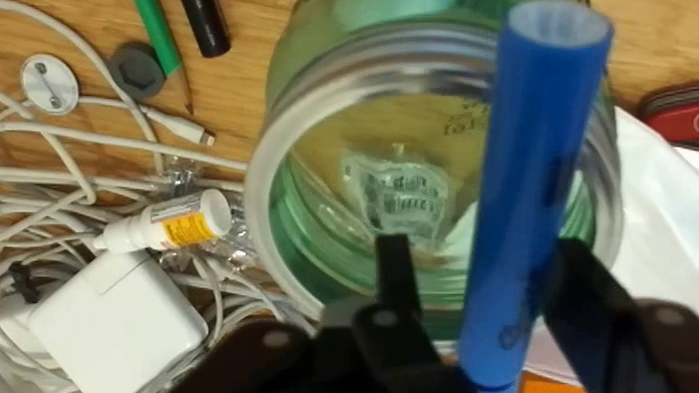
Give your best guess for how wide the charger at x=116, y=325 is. Around 7.7 centimetres.
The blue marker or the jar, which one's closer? The blue marker.
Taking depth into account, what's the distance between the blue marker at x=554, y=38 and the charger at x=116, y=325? Around 33.4 centimetres.
